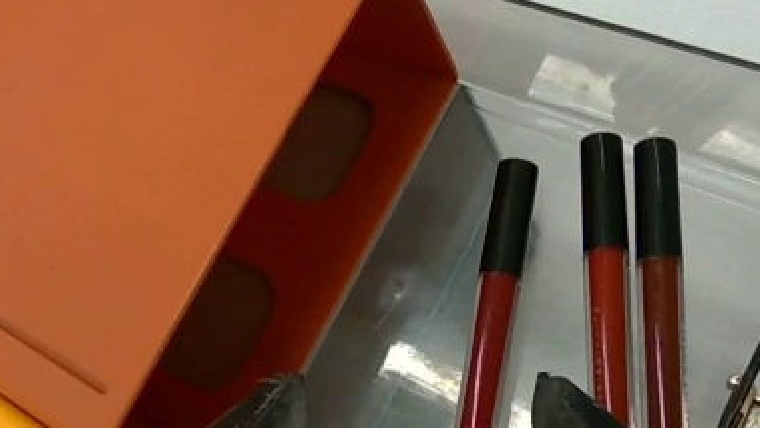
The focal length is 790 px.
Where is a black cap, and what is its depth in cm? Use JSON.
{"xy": [518, 176], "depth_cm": 27.3}
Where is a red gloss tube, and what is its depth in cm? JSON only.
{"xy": [607, 265], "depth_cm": 23.0}
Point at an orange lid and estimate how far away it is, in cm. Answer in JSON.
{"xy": [50, 80], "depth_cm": 25.0}
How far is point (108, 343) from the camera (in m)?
0.208
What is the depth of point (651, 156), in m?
0.232
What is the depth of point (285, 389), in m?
0.132
